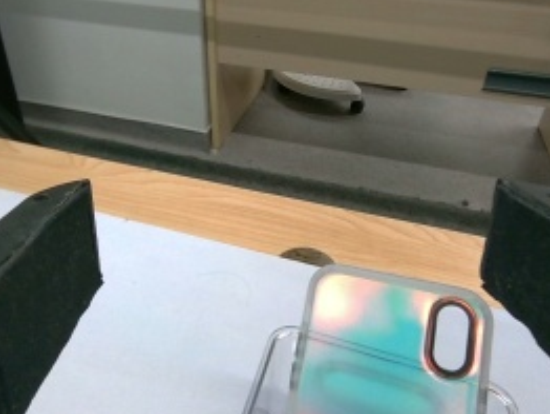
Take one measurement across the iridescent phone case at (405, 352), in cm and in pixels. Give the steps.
Real size ≈ 7.8 cm
Opposite edges: (296, 343), (491, 360)
Size in the image = √((491 − 296)² + (360 − 343)²) = 196 px
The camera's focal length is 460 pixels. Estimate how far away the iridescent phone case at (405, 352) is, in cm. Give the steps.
Depth = focal length × real size ÷ size in the image = 460 × 7.8 ÷ 196 = 18.3 cm
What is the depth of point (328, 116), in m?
1.870
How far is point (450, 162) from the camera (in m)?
1.602
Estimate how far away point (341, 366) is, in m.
0.192
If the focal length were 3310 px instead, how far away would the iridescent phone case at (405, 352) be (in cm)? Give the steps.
Depth = focal length × real size ÷ size in the image = 3310 × 7.8 ÷ 196 = 131.7 cm
